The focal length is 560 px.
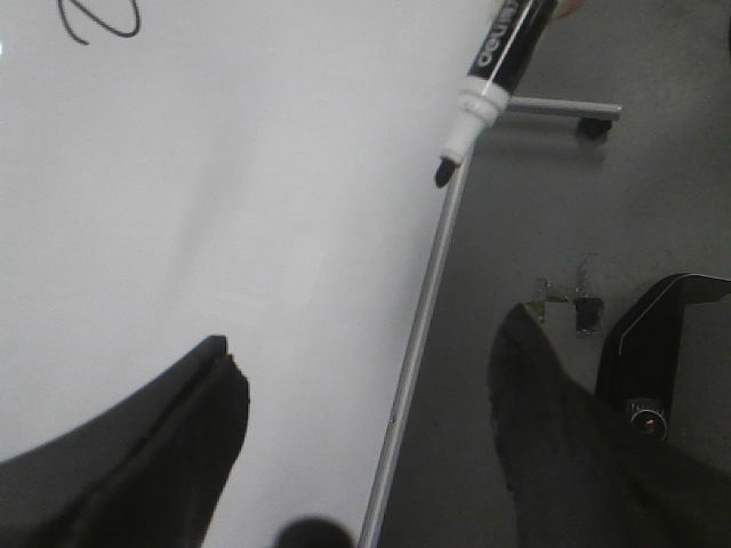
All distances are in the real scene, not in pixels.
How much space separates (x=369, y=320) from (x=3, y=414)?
0.227m

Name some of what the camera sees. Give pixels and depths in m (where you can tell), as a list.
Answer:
- marker [496,67]
- wheeled stand leg [565,110]: 1.097 m
- black bracket [667,331]: 0.884 m

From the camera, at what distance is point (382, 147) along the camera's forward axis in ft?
1.378

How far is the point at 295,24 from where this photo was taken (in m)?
0.372

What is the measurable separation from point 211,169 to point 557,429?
0.290m

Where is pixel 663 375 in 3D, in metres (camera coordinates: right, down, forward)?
(0.451, 0.192, 0.859)

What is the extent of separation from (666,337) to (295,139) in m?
0.755

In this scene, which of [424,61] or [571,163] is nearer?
[424,61]

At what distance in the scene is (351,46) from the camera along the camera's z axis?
0.401 meters

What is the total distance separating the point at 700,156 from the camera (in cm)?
108.3

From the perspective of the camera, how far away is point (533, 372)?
0.323 feet

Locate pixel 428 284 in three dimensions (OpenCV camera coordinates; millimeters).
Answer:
(50, 29, 445)

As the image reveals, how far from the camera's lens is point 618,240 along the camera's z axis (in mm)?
1078

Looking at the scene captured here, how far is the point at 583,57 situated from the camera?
1203 millimetres

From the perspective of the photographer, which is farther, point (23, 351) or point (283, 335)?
point (283, 335)

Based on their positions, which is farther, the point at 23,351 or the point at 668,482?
the point at 23,351

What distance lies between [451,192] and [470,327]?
0.676m

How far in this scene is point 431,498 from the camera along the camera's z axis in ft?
3.330
